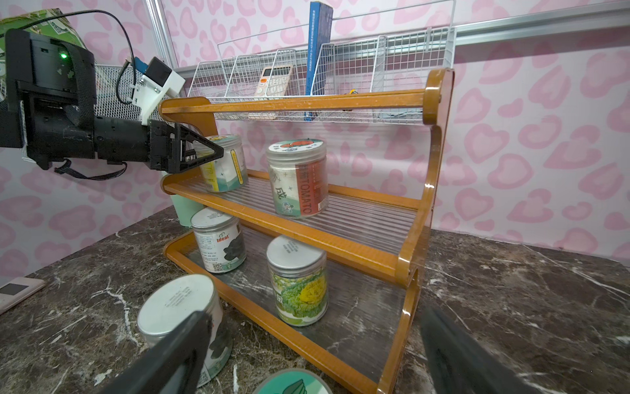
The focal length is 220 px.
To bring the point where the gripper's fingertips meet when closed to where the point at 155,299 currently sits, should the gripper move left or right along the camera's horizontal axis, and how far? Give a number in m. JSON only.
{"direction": "left", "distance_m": 0.195}

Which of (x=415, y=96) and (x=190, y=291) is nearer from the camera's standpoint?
(x=415, y=96)

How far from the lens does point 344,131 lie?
1.919 ft

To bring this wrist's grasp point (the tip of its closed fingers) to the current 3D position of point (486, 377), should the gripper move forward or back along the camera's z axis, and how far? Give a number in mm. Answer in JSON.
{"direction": "back", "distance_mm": 36}

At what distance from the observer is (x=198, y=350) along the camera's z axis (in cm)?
8.8

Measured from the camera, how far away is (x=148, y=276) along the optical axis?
0.463 meters

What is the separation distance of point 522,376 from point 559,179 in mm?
366

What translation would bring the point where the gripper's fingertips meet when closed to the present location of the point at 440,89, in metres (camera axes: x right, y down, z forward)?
(0.097, -0.128, 0.073)

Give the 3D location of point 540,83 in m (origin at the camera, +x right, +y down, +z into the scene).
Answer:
(0.408, -0.190, 0.394)

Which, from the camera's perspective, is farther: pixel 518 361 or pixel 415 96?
pixel 518 361

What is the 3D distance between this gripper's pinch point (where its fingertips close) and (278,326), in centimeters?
25.6

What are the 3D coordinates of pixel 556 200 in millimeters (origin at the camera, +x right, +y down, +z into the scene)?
(489, 4, 440)

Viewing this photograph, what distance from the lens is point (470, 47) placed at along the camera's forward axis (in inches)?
16.46

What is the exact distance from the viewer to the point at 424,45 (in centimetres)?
41.7

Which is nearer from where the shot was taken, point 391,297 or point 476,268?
point 391,297

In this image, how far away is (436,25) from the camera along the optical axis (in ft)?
1.418

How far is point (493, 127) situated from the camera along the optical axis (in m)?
0.445

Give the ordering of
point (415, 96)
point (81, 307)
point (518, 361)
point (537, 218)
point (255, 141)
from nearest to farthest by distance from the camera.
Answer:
point (415, 96), point (518, 361), point (81, 307), point (537, 218), point (255, 141)

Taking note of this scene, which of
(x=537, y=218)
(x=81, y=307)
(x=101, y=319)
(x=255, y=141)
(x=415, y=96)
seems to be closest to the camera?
(x=415, y=96)

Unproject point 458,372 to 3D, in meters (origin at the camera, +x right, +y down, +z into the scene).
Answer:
(0.047, 0.053, 0.071)

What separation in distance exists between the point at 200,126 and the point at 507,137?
25.29 inches

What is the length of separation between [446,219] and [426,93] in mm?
463

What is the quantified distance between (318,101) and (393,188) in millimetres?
413

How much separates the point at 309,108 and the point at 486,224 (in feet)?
1.679

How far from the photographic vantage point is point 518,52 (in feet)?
1.285

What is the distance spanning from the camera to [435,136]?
232mm

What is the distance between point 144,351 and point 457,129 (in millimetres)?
676
